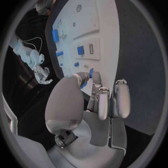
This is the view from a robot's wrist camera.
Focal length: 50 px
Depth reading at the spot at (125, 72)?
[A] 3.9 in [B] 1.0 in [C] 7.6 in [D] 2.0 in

A

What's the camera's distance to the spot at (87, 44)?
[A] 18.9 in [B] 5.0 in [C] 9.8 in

B

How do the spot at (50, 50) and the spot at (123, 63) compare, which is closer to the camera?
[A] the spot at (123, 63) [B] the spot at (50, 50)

A

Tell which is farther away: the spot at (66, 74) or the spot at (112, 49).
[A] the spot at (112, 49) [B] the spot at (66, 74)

B

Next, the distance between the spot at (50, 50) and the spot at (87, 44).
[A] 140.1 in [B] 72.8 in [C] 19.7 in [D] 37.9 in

C

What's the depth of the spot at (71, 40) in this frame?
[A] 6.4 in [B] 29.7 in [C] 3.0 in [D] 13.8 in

A

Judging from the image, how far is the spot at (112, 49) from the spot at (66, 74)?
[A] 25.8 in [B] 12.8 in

B

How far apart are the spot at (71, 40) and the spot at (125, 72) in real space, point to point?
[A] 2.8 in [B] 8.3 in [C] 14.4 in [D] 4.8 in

B

